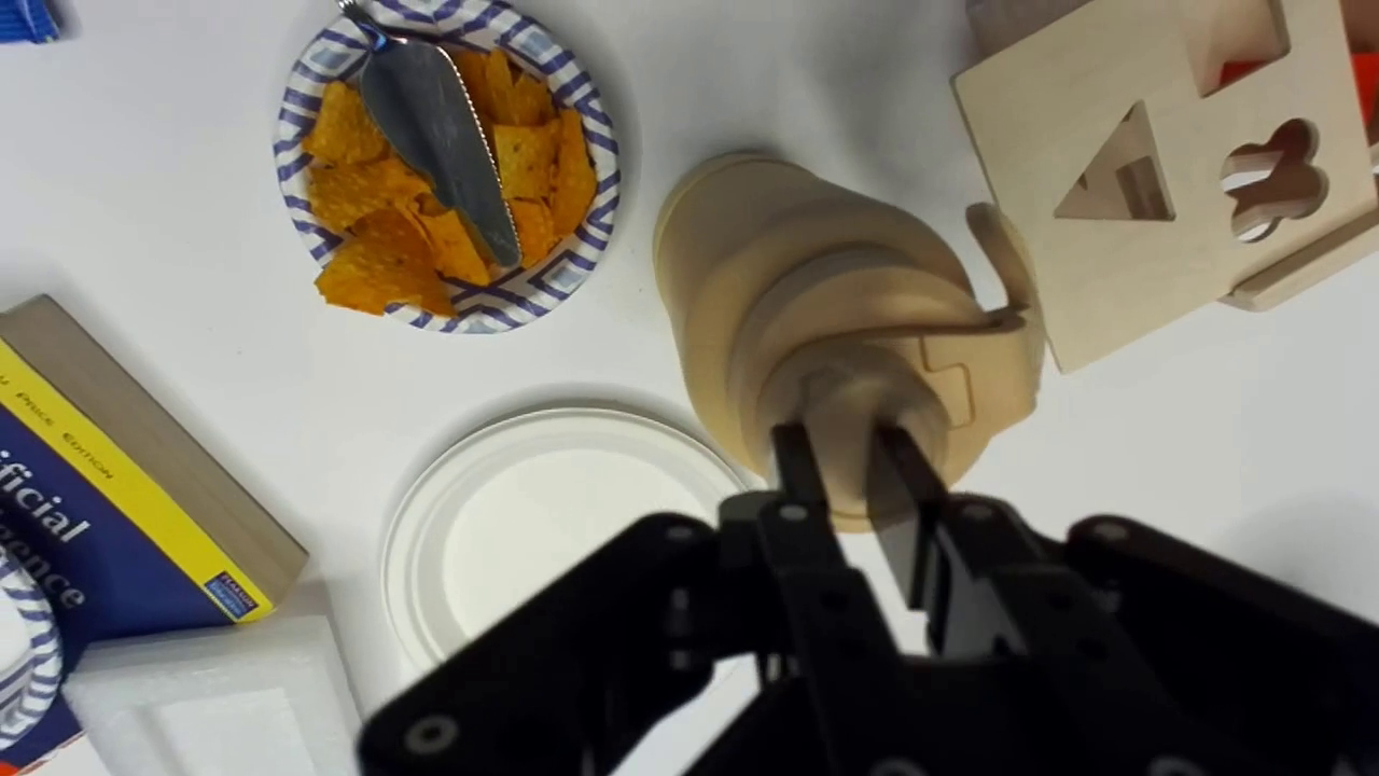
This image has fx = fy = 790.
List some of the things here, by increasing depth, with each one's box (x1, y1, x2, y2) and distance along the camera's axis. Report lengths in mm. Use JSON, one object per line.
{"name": "wooden shape sorter box", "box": [955, 0, 1379, 371], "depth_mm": 300}
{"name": "gray serving spatula", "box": [337, 0, 521, 269], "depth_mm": 349}
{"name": "orange tortilla chip", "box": [510, 73, 555, 127], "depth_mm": 351}
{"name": "orange tortilla chip", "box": [303, 81, 389, 165], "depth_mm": 353}
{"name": "orange tortilla chip", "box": [448, 50, 495, 116], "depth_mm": 356}
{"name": "orange tortilla chip", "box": [308, 156, 430, 233], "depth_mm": 358}
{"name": "orange tortilla chip", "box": [493, 121, 560, 199], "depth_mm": 358}
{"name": "orange tortilla chip", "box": [316, 239, 455, 316], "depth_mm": 359}
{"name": "orange tortilla chip", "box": [551, 109, 597, 237], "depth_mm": 367}
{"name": "patterned paper bowl", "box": [0, 550, 64, 751], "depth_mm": 378}
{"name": "orange tortilla chip", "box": [352, 208, 431, 265], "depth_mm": 379}
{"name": "orange tortilla chip", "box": [510, 200, 558, 269], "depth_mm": 382}
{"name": "patterned paper bowl", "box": [274, 0, 621, 334], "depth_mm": 385}
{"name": "orange tortilla chip", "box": [414, 210, 489, 286], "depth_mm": 389}
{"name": "blue yellow book", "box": [0, 296, 307, 767], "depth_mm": 393}
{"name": "white foam box", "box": [65, 616, 360, 776], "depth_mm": 412}
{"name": "white plate", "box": [382, 408, 746, 670], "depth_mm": 457}

